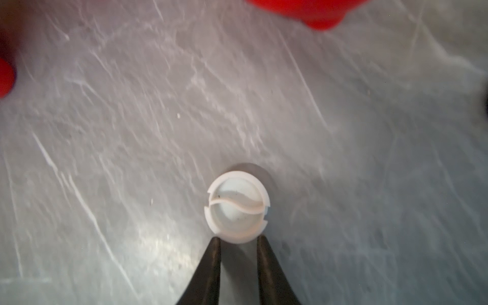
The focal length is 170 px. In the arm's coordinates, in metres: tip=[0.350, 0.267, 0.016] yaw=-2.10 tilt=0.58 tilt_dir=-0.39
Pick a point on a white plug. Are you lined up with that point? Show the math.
White plug: at (238, 207)
Going straight down, the gripper lands at: (240, 245)
Error right in the picture ≈ 0.000 m
Error up in the picture ≈ 0.021 m
Picture right, in the arm's axes = (cos(yaw), sin(yaw)) = (cos(-2.10), sin(-2.10)) = (-0.505, -0.863)
Picture up, in the arm's axes = (-sin(yaw), cos(yaw)) = (0.863, -0.505)
Move = error right * picture right + error up * picture up = 0.000 * (-0.505, -0.863) + 0.021 * (0.863, -0.505) = (0.018, -0.011) m
New position = tip + move = (0.350, 0.267) + (0.018, -0.011) = (0.368, 0.256) m
Distance to move = sqrt(0.018^2 + (-0.011)^2) = 0.021 m
Lined up (within 0.02 m)? 0.021 >= 0.02, so no
